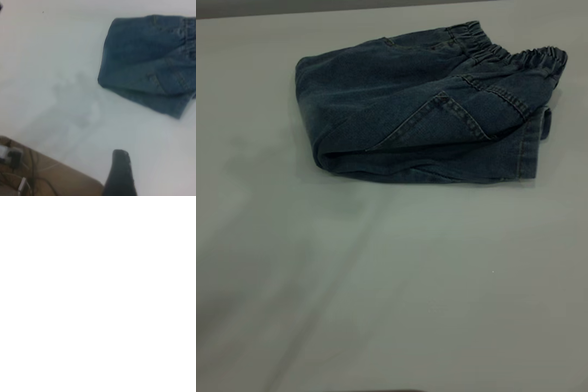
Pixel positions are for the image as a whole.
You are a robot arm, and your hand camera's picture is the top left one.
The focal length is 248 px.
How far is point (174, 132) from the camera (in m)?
0.580
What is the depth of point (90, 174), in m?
0.609
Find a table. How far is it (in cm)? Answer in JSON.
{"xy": [45, 61], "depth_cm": 78.2}
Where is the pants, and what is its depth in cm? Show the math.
Pixel: (155, 69)
Opposite edges: (145, 106), (178, 16)
Apparent span = √((178 − 145)² + (106 − 16)²) = 96 px
Physical span ≈ 25.4 cm
Distance = focal length × physical span ÷ apparent span = 248 × 25.4 ÷ 96 = 65.6 cm
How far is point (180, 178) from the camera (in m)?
0.543
